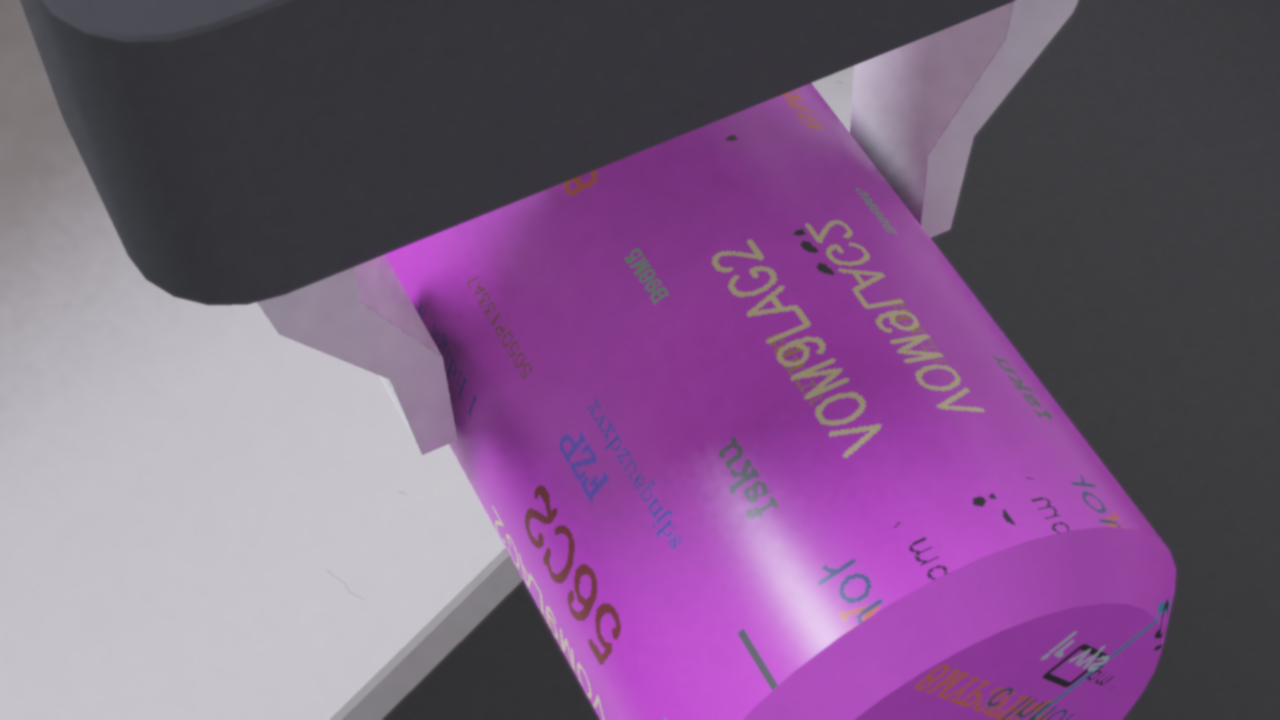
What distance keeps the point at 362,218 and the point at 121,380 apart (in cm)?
49.1

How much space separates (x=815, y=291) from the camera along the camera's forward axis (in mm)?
258

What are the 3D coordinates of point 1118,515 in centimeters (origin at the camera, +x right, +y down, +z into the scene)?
(5.4, 1.8, 24.9)

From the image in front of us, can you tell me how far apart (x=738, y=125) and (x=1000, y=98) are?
35 mm

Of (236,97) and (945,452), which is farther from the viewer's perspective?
(945,452)

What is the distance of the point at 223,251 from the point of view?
0.217 metres

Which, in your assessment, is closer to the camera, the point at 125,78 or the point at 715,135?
the point at 125,78

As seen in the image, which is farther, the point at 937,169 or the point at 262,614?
the point at 262,614

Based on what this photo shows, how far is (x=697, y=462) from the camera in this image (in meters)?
0.249

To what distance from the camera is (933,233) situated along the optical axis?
0.983 feet

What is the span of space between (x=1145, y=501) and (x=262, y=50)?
1.536 meters

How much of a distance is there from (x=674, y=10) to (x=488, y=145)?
23mm

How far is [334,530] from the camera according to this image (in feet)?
2.190

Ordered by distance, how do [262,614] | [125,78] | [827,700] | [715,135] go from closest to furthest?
[125,78] → [827,700] → [715,135] → [262,614]

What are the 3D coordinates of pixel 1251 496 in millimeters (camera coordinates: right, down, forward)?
(466, 104, 1674)

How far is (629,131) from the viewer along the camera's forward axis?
231mm

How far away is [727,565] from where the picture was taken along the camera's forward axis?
24.2cm

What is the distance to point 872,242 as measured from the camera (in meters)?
0.267

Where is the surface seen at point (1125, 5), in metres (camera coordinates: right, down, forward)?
(0.423, -0.309, 1.912)

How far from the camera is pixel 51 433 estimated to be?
0.682m

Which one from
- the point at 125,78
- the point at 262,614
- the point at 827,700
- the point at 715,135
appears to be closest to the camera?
the point at 125,78

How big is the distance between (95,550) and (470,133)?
47.4 centimetres

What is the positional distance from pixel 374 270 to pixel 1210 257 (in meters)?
1.595
